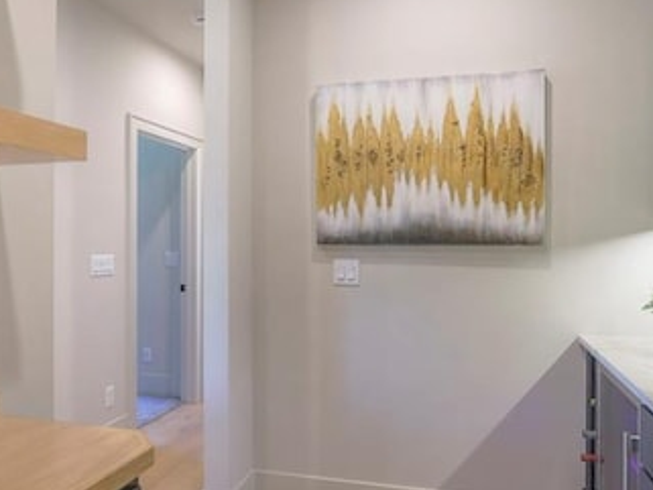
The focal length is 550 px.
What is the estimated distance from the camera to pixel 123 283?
3.43 metres

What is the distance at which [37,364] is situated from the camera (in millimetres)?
1327

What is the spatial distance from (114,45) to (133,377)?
2.07 m

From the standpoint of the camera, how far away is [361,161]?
2.49 metres

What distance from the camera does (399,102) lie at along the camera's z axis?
8.05 ft

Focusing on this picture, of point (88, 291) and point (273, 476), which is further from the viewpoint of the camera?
point (88, 291)

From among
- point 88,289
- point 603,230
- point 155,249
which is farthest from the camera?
point 155,249

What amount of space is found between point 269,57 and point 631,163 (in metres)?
1.66

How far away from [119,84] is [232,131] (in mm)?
1386

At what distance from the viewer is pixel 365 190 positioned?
8.15 ft

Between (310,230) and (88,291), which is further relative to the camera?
(88,291)

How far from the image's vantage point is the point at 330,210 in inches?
99.5

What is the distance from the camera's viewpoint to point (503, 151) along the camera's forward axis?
234 centimetres

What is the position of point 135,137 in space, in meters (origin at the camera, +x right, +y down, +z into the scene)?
(-1.24, -0.70, 3.51)

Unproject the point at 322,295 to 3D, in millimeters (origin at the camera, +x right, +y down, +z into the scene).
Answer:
(-24, 238, 2581)

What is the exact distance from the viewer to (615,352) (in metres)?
1.97

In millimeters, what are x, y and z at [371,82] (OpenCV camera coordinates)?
(199, -740, 2505)

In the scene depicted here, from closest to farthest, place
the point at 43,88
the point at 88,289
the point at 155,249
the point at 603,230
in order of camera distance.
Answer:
the point at 43,88
the point at 603,230
the point at 88,289
the point at 155,249

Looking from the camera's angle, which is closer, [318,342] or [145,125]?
[318,342]

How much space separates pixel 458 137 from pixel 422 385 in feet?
3.62

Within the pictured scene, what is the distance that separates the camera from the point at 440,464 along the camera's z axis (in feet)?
8.02

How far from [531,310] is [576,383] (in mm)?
348

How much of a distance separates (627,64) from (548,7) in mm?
401
